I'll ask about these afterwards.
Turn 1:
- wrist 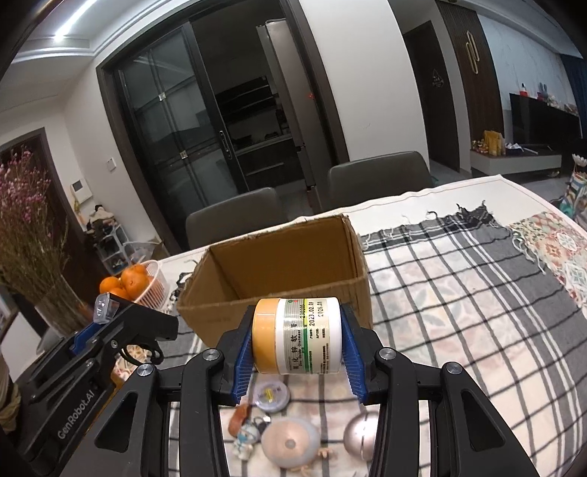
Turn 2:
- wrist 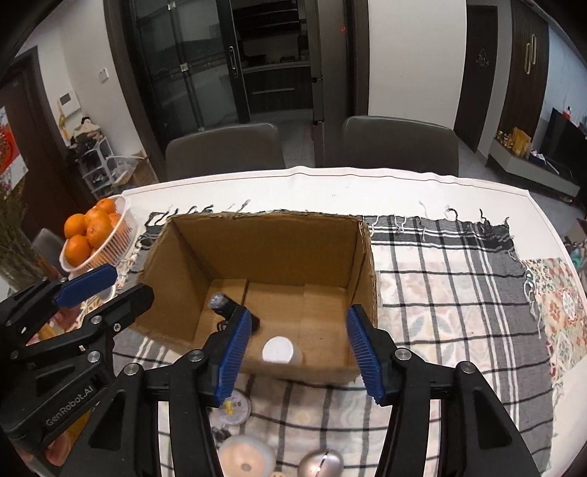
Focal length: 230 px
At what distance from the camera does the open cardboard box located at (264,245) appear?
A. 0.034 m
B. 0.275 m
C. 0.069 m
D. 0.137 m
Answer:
B.
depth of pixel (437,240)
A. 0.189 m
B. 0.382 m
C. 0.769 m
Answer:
B.
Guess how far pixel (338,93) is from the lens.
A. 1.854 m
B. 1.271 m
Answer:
B.
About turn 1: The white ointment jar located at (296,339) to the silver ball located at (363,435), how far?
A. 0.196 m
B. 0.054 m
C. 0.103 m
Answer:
A.
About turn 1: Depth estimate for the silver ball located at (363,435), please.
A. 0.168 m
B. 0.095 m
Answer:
A.
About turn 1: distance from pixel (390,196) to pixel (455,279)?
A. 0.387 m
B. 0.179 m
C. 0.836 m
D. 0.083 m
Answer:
A.
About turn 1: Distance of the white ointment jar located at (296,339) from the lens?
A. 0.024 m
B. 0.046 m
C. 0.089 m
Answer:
C.
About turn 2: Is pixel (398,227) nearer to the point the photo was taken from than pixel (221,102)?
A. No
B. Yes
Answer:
B.
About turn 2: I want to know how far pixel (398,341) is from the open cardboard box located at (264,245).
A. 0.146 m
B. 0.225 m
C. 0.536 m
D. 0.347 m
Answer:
B.
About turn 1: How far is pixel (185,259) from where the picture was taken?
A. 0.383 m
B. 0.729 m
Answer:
B.
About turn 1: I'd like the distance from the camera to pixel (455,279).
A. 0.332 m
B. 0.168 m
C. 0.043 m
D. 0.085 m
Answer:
A.
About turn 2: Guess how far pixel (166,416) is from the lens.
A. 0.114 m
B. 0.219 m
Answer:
B.
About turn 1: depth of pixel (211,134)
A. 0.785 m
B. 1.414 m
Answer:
B.
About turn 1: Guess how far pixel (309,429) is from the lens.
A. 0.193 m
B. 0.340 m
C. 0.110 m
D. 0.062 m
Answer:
A.
